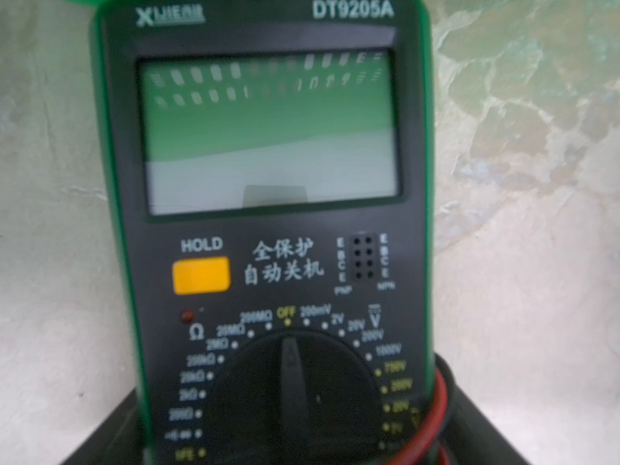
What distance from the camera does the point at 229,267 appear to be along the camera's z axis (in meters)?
0.07

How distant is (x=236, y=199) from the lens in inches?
2.70

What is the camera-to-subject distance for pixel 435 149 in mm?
96

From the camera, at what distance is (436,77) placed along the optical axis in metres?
0.09

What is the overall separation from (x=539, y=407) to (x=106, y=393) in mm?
158

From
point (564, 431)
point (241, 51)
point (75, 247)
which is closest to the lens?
point (241, 51)

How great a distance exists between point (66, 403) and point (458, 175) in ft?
0.51

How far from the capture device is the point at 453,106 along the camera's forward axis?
3.77 inches

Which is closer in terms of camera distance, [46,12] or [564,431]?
[46,12]

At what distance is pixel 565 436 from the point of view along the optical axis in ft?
0.36

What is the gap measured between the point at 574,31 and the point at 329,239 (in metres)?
0.11

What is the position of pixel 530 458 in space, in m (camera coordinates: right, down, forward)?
(0.083, 0.080, 0.108)

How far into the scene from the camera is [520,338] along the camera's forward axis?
10.4cm

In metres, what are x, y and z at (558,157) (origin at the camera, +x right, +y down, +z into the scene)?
(0.089, -0.025, 0.100)

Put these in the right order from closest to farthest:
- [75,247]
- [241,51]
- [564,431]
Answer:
[241,51] → [75,247] → [564,431]

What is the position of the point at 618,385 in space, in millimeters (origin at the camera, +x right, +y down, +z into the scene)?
(116, 54, 109)

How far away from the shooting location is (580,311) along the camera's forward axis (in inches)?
4.16

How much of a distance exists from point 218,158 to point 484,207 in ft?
0.30

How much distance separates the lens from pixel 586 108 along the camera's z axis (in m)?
0.10

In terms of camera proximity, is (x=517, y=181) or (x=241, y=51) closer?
(x=241, y=51)

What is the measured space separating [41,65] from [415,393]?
0.15 m

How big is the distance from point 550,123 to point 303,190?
9.5 centimetres

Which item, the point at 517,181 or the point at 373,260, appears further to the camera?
the point at 517,181
